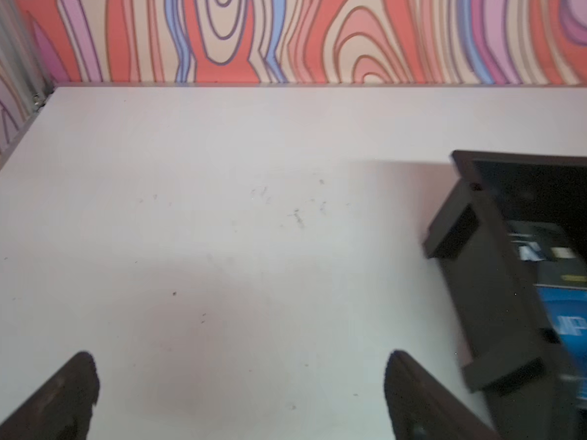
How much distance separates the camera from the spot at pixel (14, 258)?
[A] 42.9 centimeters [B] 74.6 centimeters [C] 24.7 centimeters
[C] 24.7 centimeters
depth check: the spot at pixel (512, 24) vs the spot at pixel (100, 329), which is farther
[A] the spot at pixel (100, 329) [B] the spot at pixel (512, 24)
[B] the spot at pixel (512, 24)
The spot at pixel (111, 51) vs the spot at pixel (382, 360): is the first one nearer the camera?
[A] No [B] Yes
[A] No
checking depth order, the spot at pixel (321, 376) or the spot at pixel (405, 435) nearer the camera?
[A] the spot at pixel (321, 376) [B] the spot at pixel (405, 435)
[B] the spot at pixel (405, 435)
